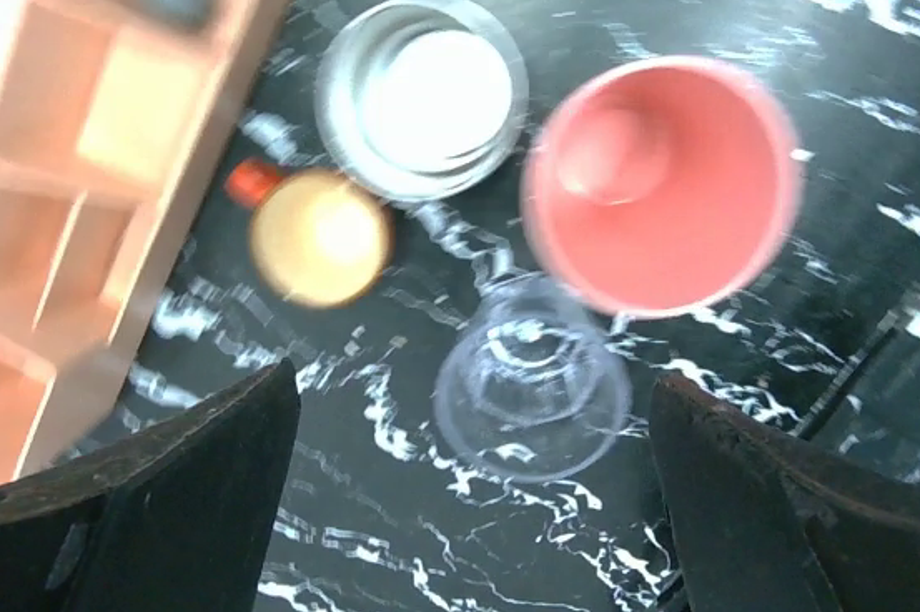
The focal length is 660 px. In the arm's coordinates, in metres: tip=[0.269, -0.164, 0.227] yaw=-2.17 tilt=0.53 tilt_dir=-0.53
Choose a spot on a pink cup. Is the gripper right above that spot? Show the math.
Pink cup: at (664, 178)
Spot straight below the gripper: (494, 203)
Offset right in the picture ≈ 0.087 m
Offset up in the picture ≈ 0.017 m
Picture right, in the arm's axes = (cos(yaw), sin(yaw)) = (cos(-2.17), sin(-2.17)) = (-0.564, -0.826)
Picture up, in the arm's axes = (-sin(yaw), cos(yaw)) = (0.826, -0.564)
Move = offset right × picture right + offset up × picture up = 0.087 × (-0.564, -0.826) + 0.017 × (0.826, -0.564) = (-0.035, -0.081) m
Goal = tip + move = (0.269, -0.164) + (-0.035, -0.081) = (0.234, -0.245) m
Length of the move = √((-0.035)² + (-0.081)²) = 0.088 m
Lined up (within 0.02 m)? 0.088 ≥ 0.02, so no
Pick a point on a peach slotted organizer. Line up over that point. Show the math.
Peach slotted organizer: at (110, 112)
Spot straight below the gripper: (494, 203)
Offset right in the picture ≈ -0.191 m
Offset up in the picture ≈ 0.049 m
Picture right, in the arm's axes = (cos(yaw), sin(yaw)) = (cos(-2.17), sin(-2.17)) = (-0.564, -0.826)
Picture up, in the arm's axes = (-sin(yaw), cos(yaw)) = (0.826, -0.564)
Move = offset right × picture right + offset up × picture up = -0.191 × (-0.564, -0.826) + 0.049 × (0.826, -0.564) = (0.148, 0.130) m
Goal = tip + move = (0.269, -0.164) + (0.148, 0.130) = (0.417, -0.034) m
Length of the move = √(0.148² + 0.130²) = 0.197 m
Already lined up (within 0.02 m)? 0.197 ≥ 0.02, so no
